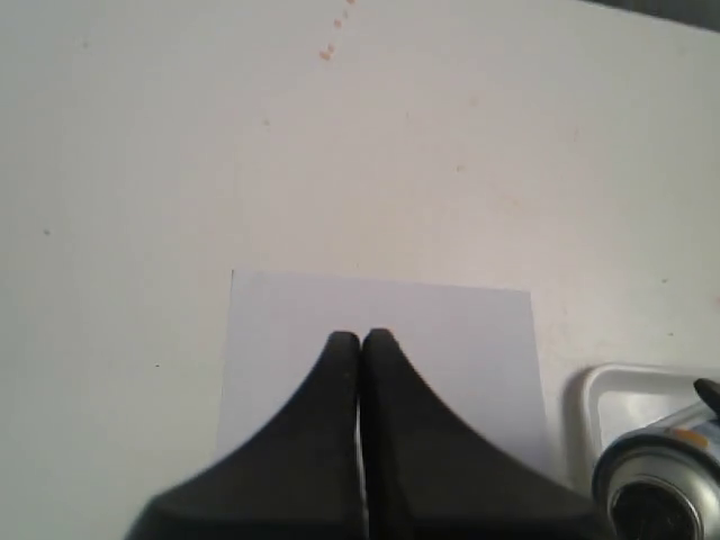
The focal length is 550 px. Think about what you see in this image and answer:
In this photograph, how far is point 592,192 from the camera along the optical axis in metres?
0.461

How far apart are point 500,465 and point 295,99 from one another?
381 mm

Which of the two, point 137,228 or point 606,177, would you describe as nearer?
point 137,228

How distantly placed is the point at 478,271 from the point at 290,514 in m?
0.365

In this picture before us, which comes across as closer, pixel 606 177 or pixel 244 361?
pixel 244 361

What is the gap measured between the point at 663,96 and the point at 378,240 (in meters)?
0.334

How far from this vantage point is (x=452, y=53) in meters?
0.478

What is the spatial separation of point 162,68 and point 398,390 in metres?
0.371

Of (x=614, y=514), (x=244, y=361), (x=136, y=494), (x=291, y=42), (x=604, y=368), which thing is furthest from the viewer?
(x=291, y=42)

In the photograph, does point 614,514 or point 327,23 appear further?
point 327,23

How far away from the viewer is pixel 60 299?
324 mm

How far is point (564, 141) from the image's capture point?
474mm

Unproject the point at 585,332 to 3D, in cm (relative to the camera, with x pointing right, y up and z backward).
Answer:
(16.7, -6.4, -41.0)

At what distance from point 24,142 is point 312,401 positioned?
345mm

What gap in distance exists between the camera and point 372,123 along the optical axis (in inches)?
16.86

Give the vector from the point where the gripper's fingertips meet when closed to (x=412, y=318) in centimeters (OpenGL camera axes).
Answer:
(3.6, -1.9, -25.8)

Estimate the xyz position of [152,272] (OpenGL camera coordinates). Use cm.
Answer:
(-12.7, -1.7, -34.3)

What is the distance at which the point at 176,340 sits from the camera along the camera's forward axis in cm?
33.3

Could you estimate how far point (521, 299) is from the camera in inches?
15.99

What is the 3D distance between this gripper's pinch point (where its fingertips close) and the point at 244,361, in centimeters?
23.4

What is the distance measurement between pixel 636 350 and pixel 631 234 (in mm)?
97

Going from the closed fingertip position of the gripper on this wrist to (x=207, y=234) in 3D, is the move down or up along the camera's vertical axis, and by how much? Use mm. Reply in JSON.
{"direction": "up", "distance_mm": 39}

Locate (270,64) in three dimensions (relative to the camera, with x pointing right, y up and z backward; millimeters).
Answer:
(-66, 137, -422)

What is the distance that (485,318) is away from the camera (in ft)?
1.289

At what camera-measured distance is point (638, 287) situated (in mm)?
437

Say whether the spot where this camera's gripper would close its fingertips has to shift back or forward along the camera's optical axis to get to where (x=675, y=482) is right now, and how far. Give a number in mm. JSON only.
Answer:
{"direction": "forward", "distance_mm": 91}

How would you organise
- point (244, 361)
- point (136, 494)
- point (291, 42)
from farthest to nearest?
point (291, 42) → point (244, 361) → point (136, 494)
